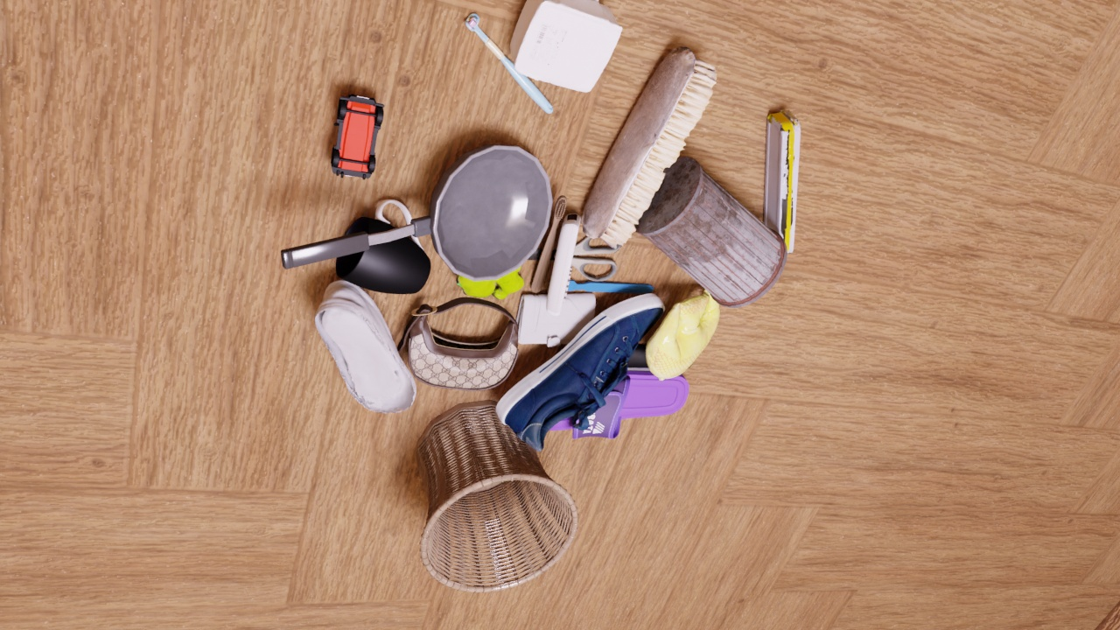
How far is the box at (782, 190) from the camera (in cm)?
114.1
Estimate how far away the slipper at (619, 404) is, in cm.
126.2
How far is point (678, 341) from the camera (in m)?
1.182
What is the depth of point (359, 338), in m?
1.048
